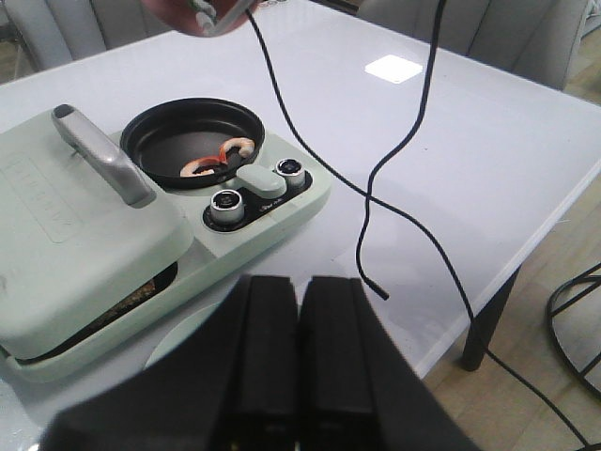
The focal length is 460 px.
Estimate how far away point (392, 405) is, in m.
0.07
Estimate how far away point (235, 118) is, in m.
0.60
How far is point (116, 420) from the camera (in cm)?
6.1
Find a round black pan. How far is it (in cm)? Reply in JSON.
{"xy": [182, 131], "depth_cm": 59.7}
